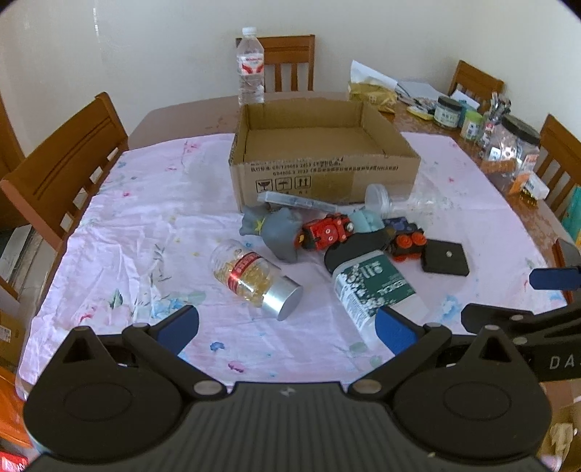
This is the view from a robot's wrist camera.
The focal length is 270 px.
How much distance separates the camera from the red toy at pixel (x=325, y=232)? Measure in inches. about 11.0 in
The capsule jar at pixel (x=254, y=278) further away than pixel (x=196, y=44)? no
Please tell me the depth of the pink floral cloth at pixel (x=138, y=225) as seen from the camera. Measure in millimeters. about 348 mm
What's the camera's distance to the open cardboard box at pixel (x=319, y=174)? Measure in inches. about 13.0 in
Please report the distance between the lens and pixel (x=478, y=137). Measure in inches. about 21.0 in
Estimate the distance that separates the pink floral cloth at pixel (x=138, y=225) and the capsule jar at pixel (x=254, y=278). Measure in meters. about 0.219 m
